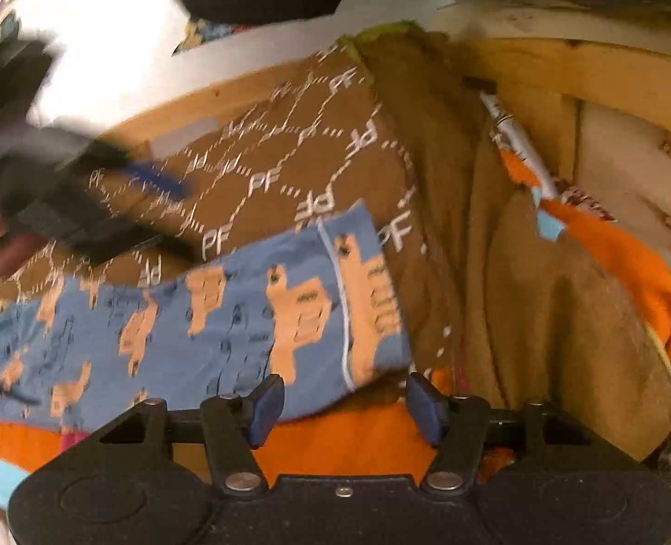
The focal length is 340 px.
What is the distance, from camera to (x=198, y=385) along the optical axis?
217 mm

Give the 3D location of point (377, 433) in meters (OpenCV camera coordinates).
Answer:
(0.019, 0.073, 0.144)

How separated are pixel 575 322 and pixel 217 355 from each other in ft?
0.725

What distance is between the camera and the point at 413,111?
28.1 centimetres

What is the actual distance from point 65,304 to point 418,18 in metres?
0.705

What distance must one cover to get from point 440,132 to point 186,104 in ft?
1.445

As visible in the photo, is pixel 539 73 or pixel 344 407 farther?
pixel 539 73

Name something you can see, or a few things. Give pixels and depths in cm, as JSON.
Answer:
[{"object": "orange cloth", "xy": [350, 442], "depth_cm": 14.8}, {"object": "brown patterned blanket", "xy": [295, 134], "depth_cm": 34.2}, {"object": "blue pants", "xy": [194, 332], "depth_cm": 26.0}]

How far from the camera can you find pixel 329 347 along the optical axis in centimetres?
19.2

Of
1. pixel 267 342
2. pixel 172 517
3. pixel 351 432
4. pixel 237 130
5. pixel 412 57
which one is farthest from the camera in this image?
pixel 237 130

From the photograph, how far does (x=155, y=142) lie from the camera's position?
1.708 ft

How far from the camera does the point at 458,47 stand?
0.383 meters

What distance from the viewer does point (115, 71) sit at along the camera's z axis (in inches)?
18.96

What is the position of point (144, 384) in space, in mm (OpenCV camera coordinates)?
(-151, 85, 231)

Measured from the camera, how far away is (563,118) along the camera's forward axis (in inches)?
9.62

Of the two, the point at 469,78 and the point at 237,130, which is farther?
the point at 237,130

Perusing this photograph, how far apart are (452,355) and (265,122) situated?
375 millimetres

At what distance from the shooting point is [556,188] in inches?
8.53
